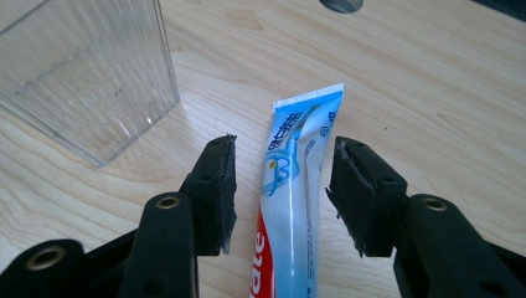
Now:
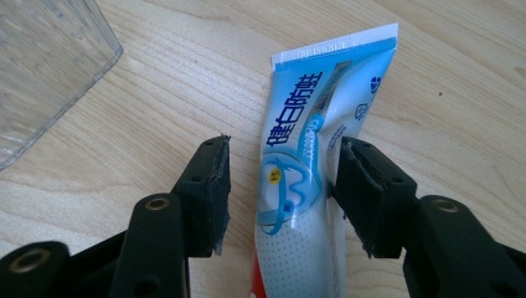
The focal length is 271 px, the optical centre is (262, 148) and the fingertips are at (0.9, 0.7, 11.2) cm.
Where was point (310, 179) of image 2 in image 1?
[292, 163]
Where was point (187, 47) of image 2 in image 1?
[220, 98]
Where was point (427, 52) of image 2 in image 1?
[376, 103]
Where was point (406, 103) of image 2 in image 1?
[362, 134]
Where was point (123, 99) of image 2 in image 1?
[178, 128]
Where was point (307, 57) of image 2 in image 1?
[294, 103]
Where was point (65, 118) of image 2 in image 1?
[142, 137]
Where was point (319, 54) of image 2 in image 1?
[301, 101]
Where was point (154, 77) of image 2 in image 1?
[198, 115]
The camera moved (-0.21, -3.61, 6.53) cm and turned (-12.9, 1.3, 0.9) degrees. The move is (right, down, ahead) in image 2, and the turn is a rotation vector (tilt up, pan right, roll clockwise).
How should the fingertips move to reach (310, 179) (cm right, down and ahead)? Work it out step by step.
In image 1: (292, 163)
Lens distortion: small
With the camera's turn undone = (292, 163) rotated by (12.9, -1.3, -0.9) degrees = (286, 101)
Shift in y = 101 - 179 = -78 px
Pixels from centre = 101 - 148 = -47 px
Depth = (focal length · move down - pixels from centre · move ahead) / shift = (271 · (-3.61) - (-47) · 6.53) / (-78) = (-978.31 - (-306.91)) / (-78) = -671.4 / (-78) = 8.6 cm
Right of the camera = (x - centre x) · depth / focal length = (310 - 262) · 8.6 / 271 = 1.5 cm
Down from the camera = (y - centre y) · depth / focal length = (179 - 148) · 8.6 / 271 = 1.0 cm
Offset = (right, down, depth) - fingertips = (1.5, 1.0, 8.6) - (0.9, 0.7, 11.2) = (0.6, 0.3, -2.6) cm
Between the fingers? maybe
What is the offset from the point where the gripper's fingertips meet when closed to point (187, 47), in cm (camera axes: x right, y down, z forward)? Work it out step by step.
In image 1: (220, 98)
Lens distortion: small
With the camera's turn undone = (220, 98) rotated by (12.9, -1.3, -0.9) degrees = (209, 31)
Shift in x = 209 - 187 = 22 px
Pixels from centre = 209 - 262 = -53 px
Depth = (focal length · move right - pixels from centre · move ahead) / shift = (271 · (-0.21) - (-53) · 6.53) / 22 = (-56.91 - (-346.09)) / 22 = 289.18 / 22 = 13.1 cm
Right of the camera = (x - centre x) · depth / focal length = (187 - 262) · 13.1 / 271 = -3.6 cm
Down from the camera = (y - centre y) · depth / focal length = (47 - 148) · 13.1 / 271 = -4.9 cm
Offset = (right, down, depth) - fingertips = (-3.6, -4.9, 13.1) - (0.9, 0.7, 11.2) = (-4.5, -5.6, 1.9) cm
Between the fingers? no
